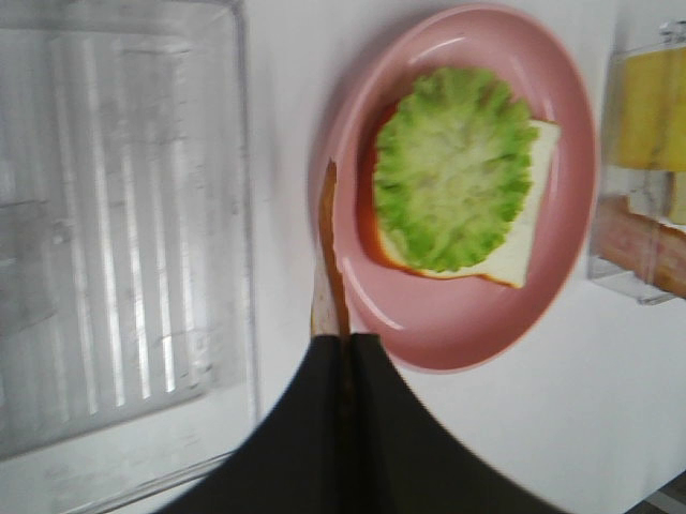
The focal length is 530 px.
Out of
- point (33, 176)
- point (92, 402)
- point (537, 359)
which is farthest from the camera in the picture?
point (537, 359)

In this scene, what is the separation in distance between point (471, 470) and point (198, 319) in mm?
214

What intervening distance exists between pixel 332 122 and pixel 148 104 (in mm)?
95

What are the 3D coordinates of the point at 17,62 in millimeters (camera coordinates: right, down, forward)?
(-126, -67, 208)

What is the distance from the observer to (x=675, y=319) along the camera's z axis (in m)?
0.53

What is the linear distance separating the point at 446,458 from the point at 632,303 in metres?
0.48

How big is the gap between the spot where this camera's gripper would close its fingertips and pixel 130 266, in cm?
15.5

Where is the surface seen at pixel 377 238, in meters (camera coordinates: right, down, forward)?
(0.020, 0.002, 0.284)

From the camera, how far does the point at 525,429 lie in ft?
1.39

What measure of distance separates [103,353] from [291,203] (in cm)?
11.4

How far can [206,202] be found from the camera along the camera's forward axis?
25.5cm

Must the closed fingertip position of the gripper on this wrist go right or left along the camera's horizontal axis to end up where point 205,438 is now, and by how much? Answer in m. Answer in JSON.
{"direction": "left", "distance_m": 0.063}

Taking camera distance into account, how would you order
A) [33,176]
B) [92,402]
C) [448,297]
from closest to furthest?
[33,176]
[92,402]
[448,297]

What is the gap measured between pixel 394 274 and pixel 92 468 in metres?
0.18

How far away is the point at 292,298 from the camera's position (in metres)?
0.29

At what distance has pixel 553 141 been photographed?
1.121ft

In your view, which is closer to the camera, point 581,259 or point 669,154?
point 669,154

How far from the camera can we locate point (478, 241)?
0.32 m

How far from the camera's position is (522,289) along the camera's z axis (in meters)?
0.37

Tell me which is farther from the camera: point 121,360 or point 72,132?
point 121,360

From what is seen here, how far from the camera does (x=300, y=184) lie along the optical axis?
281 mm

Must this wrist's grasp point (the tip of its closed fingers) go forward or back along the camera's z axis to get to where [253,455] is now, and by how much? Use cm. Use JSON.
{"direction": "back", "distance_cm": 4.8}

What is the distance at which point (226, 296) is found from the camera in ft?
0.88

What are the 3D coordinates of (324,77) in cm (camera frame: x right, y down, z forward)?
(-0.9, -8.2, 27.8)

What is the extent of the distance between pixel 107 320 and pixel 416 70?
8.03 inches

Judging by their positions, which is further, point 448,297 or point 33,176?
point 448,297

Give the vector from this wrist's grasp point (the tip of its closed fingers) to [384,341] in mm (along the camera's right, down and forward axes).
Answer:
(25, 31, 188)
